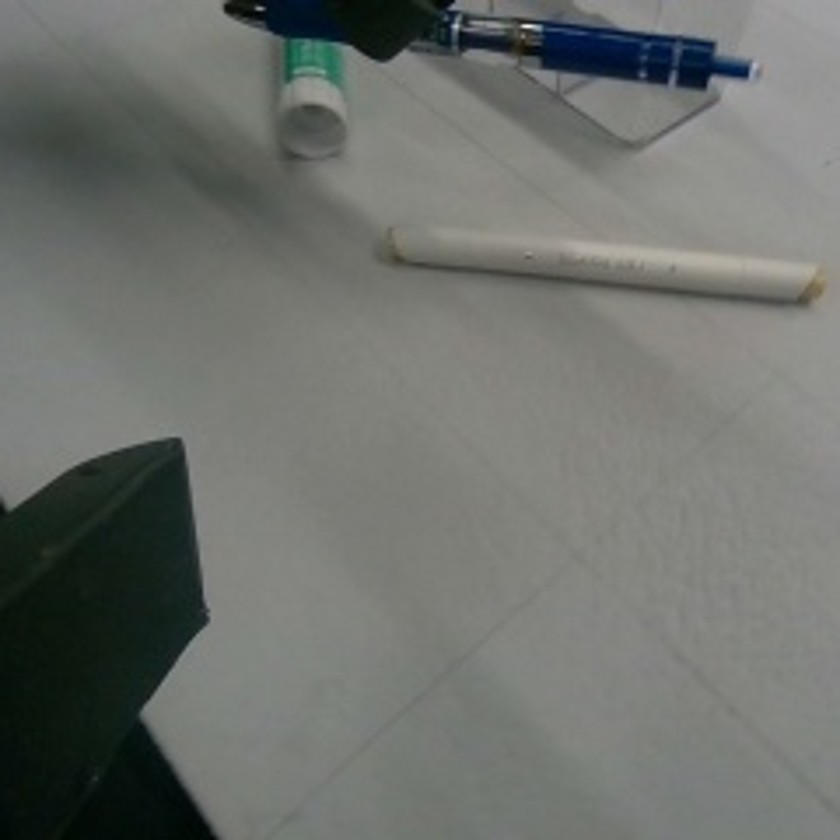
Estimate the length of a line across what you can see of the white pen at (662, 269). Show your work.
Actual span ≈ 14.6 cm
Opposite edges: (386, 240), (824, 286)
Apparent span = sqrt((824 - 386)^2 + (286 - 240)^2) = 440 px
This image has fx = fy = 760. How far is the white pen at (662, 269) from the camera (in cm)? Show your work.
Depth = focal length * actual span / apparent span = 760 * 14.6 / 440 = 25.2 cm
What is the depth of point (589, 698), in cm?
18.8
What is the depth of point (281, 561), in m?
0.20
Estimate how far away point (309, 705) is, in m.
0.18
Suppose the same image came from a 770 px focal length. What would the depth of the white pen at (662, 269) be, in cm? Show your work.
Depth = focal length * actual span / apparent span = 770 * 14.6 / 440 = 25.6 cm
